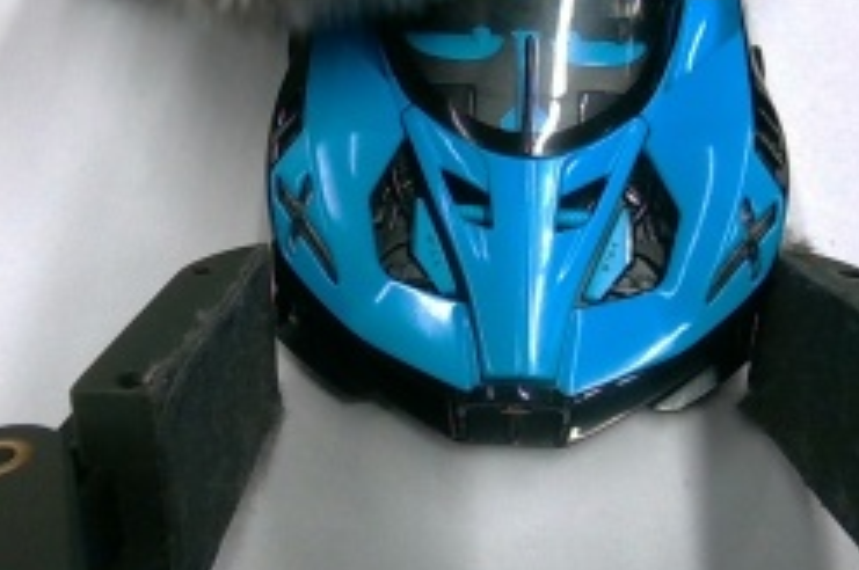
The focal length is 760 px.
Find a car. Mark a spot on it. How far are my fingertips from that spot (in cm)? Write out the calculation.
Where the fingertips would meet: at (513, 297), depth ~ 11.4 cm
Car: at (526, 168), depth ~ 8.5 cm
Ahead = object depth - fingertip depth = 8.5 - 11.4 = -2.9 cm
Right of the fingertips ~ -0.1 cm
Down from the fingertips ~ -1.6 cm
Distance = sqrt(ahead**2 + right**2 + down**2) = sqrt((-2.9)**2 + (-0.1)**2 + (-1.6)**2) = 3.3 cm
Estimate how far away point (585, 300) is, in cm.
8.1
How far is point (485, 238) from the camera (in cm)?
8.3
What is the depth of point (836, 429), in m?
0.075
